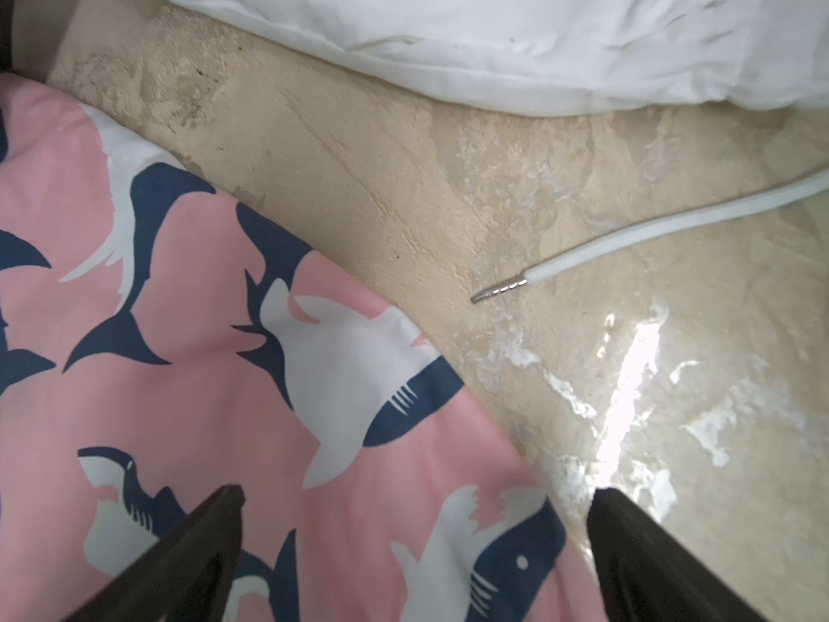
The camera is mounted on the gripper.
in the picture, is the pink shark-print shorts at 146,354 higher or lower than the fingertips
Higher
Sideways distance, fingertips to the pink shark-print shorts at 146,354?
Left 11.9 centimeters
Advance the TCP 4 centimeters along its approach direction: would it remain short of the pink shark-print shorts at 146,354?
Yep
